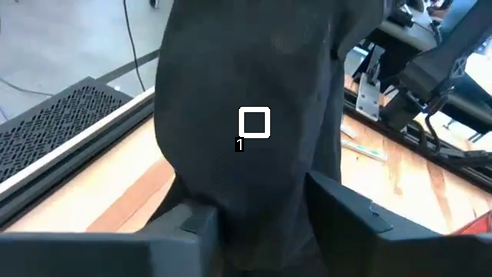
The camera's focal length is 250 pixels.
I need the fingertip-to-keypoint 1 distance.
0.031 metres.
